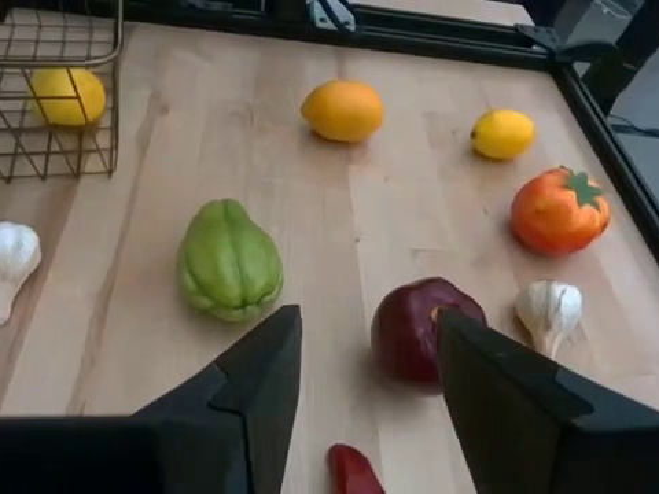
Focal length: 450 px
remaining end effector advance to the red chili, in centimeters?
10.2 centimeters

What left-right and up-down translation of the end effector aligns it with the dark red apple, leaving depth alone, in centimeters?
right: 3.9 centimeters, then down: 8.0 centimeters

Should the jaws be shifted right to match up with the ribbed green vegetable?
no

